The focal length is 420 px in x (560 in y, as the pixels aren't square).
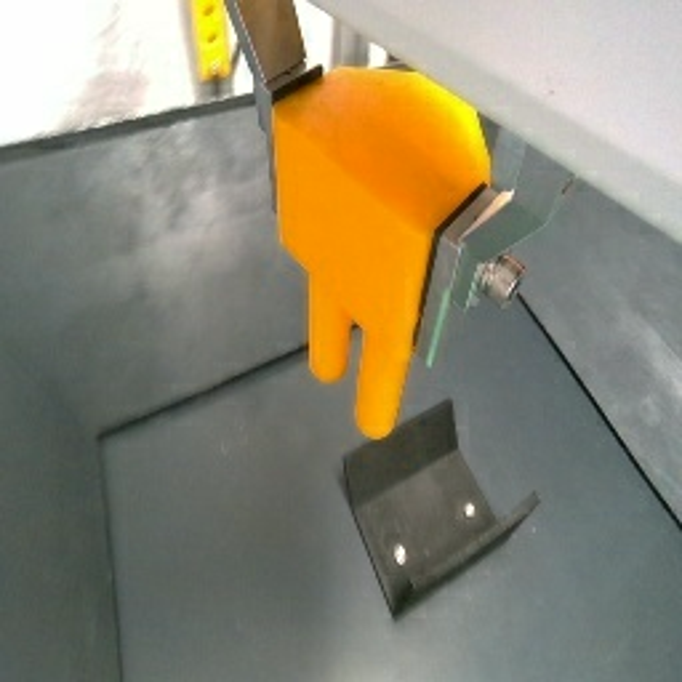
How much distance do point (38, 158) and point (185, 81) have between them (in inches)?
7.04

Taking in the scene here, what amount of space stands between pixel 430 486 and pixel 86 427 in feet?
1.076

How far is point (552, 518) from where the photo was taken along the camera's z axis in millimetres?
396

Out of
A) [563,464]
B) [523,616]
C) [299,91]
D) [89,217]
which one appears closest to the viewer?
[299,91]

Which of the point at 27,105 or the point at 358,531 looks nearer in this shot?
the point at 358,531

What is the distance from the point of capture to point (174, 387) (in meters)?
0.419

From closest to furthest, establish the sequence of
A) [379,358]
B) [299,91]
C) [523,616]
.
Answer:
1. [299,91]
2. [379,358]
3. [523,616]

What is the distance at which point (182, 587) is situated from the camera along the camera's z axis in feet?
1.135

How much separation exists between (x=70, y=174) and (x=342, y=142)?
0.360 metres

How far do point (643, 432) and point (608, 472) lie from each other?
4.7 centimetres

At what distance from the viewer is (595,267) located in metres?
0.470

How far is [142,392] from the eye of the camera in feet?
1.341

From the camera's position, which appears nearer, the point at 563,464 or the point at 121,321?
the point at 121,321

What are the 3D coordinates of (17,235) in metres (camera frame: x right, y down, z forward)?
(-0.280, -0.072, 0.367)

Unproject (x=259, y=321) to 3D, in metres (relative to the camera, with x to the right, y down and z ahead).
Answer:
(-0.078, -0.018, 0.445)

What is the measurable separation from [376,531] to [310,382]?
139 millimetres

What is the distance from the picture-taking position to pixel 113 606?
1.079 ft

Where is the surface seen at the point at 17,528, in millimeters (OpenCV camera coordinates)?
(-230, 101, 301)

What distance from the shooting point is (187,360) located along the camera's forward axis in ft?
1.384

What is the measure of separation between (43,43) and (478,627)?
589 mm

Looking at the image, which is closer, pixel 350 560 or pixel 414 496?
pixel 350 560

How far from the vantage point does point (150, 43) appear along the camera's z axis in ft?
1.488

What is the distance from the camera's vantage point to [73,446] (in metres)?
0.370
